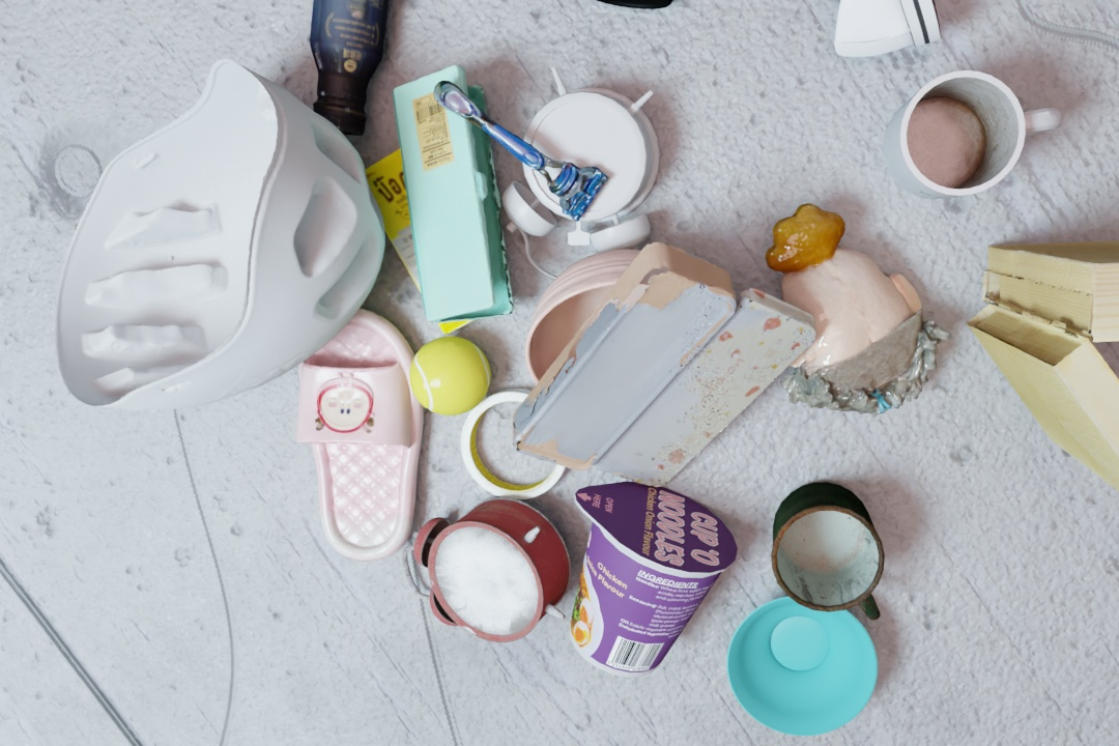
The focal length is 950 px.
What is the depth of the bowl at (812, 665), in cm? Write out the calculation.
Edges: (727, 665), (878, 665)
True span ≈ 12.7 cm
Span in pixels = 878 − 727 = 151 px
Depth = focal length × true span ÷ span in pixels = 950 × 12.7 ÷ 151 = 79.9 cm
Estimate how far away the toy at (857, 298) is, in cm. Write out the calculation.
Edges: (835, 213), (837, 410)
True span ≈ 15.2 cm
Span in pixels = √((837 − 835)² + (410 − 213)²) = 197 px
Depth = focal length × true span ÷ span in pixels = 950 × 15.2 ÷ 197 = 73.3 cm
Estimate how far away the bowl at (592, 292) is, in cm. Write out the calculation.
Edges: (528, 371), (714, 265)
True span ≈ 16.6 cm
Span in pixels = √((714 − 528)² + (371 − 265)²) = 214 px
Depth = focal length × true span ÷ span in pixels = 950 × 16.6 ÷ 214 = 73.7 cm
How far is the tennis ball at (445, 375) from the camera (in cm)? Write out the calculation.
Edges: (409, 375), (491, 375)
True span ≈ 6.8 cm
Span in pixels = 491 − 409 = 82 px
Depth = focal length × true span ÷ span in pixels = 950 × 6.8 ÷ 82 = 78.8 cm
